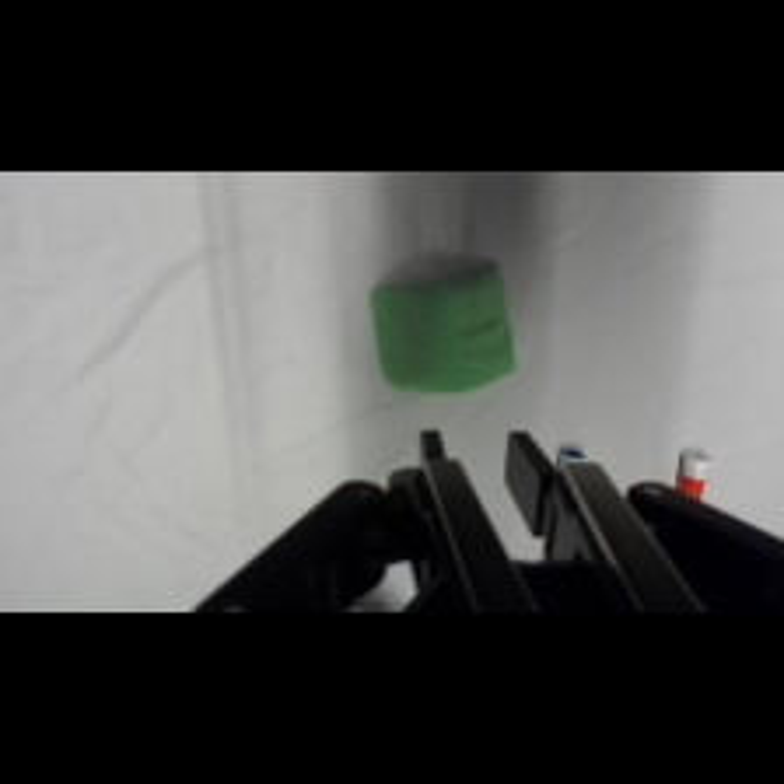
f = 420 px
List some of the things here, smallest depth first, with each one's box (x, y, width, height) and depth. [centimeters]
1. green cloth cube: [371, 266, 143, 130], 30.0 cm
2. red and white tube: [676, 448, 38, 52], 33.8 cm

